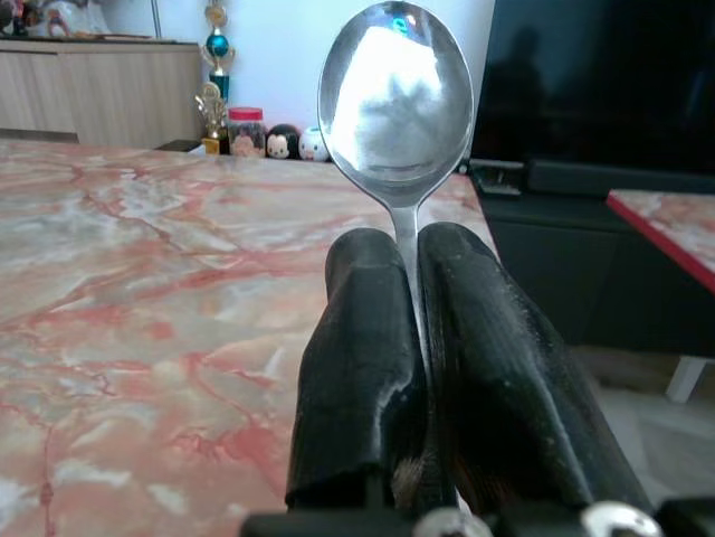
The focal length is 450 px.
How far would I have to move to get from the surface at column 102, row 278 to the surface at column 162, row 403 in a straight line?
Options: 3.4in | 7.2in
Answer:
7.2in
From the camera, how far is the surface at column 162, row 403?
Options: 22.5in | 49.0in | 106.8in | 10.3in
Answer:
10.3in
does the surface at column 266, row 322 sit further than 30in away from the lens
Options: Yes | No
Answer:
No
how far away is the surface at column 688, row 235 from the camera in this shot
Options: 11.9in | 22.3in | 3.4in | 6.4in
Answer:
22.3in
